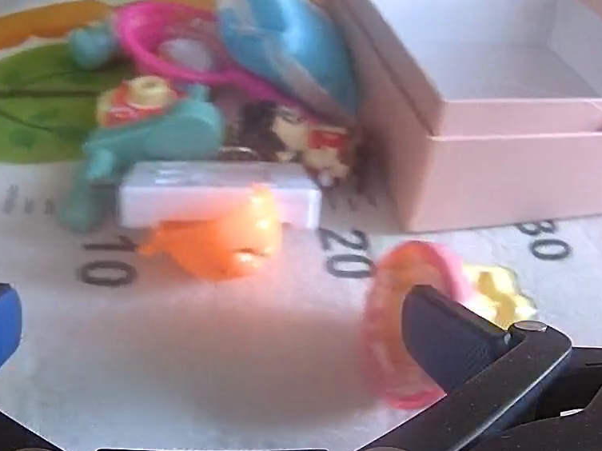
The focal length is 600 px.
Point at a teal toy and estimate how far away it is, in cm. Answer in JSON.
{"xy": [187, 130], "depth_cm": 26.5}
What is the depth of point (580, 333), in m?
0.201
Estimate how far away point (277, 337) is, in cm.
20.9
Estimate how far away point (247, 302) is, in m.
0.224
